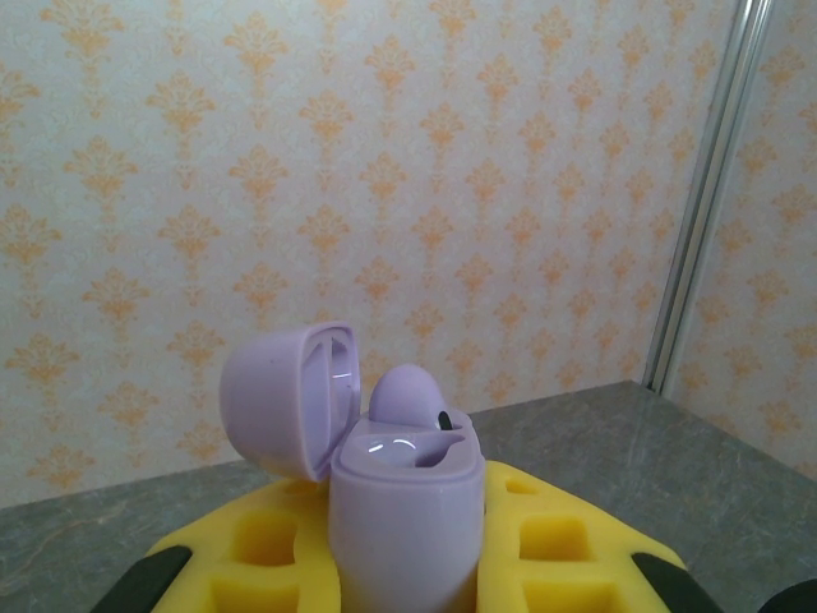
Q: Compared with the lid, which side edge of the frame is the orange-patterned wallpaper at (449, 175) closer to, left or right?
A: right
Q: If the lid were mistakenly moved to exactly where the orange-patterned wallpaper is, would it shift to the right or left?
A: right
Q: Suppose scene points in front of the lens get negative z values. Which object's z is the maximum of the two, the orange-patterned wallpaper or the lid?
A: the lid
